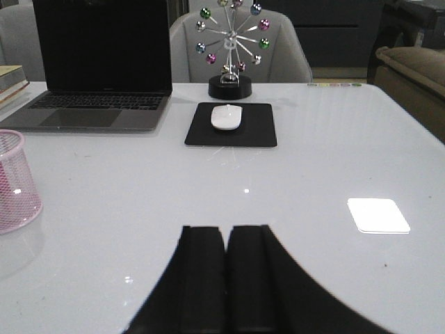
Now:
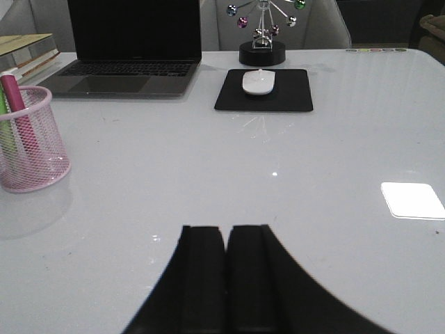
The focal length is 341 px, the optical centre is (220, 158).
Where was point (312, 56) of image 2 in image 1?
[276, 89]
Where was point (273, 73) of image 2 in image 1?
[240, 108]
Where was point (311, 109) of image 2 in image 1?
[275, 145]
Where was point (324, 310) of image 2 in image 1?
on the gripper
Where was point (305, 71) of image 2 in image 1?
[270, 105]
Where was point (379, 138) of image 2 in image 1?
[336, 173]
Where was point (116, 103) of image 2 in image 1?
[88, 137]
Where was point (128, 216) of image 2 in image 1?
[101, 258]
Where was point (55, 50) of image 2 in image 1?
[25, 81]
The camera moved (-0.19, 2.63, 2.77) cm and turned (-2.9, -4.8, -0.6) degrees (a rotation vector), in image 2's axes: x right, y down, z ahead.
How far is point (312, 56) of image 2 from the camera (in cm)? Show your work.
Match in image 1: (276, 89)
Lens distortion: small
Without the rotation = (276, 89) rotated by (2.9, 4.8, 0.6) degrees = (308, 70)
Disparity in y = 70 − 56 = 14 px
Pixels from centre = 70 − 158 = -88 px
Depth = (focal length × move down − pixels from centre × move ahead) ÷ disparity = (341 × 2.63 − (-88) × 2.77) ÷ 14 = (896.83 − (-243.76)) ÷ 14 = 1140.59 ÷ 14 = 81.5 cm
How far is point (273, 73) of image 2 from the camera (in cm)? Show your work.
Match in image 1: (240, 108)
Lens distortion: small
Without the rotation = (240, 108) rotated by (2.9, 4.8, 0.6) degrees = (270, 90)
Disparity in y = 90 − 73 = 17 px
Pixels from centre = 90 − 158 = -68 px
Depth = (focal length × move down − pixels from centre × move ahead) ÷ disparity = (341 × 2.63 − (-68) × 2.77) ÷ 17 = (896.83 − (-188.36)) ÷ 17 = 1085.19 ÷ 17 = 63.8 cm
